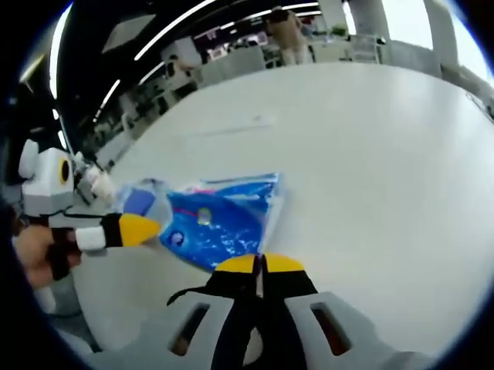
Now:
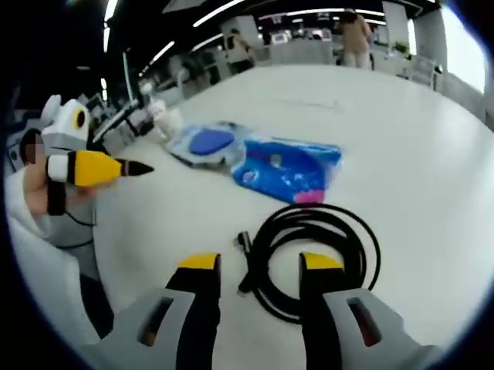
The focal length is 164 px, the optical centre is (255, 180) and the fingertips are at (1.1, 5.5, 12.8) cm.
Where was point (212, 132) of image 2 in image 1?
[138, 193]
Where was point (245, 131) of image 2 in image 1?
[166, 187]
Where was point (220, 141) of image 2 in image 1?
[145, 203]
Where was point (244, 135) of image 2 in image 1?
[165, 191]
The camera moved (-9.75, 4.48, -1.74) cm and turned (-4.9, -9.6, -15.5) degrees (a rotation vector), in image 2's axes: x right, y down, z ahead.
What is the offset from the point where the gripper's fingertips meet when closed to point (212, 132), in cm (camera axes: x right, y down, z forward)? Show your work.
Match in image 1: (138, 193)
Lens distortion: too large to triangulate
Depth ≈ 32.4 cm
Right of the camera ≈ -9.0 cm
Down from the camera ≈ -9.9 cm
Offset = (right, down, depth) - fingertips = (-9.0, -9.9, 32.4) - (1.1, 5.5, 12.8) = (-10.1, -15.4, 19.6) cm
Between the fingers? no
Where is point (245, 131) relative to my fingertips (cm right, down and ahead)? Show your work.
Match in image 1: (166, 187)
Lens distortion: too large to triangulate
Depth ≈ 29.8 cm
Right of the camera ≈ -1.9 cm
Down from the camera ≈ -9.2 cm
Offset = (right, down, depth) - fingertips = (-1.9, -9.2, 29.8) - (1.1, 5.5, 12.8) = (-3.0, -14.7, 17.0) cm
Between the fingers? no
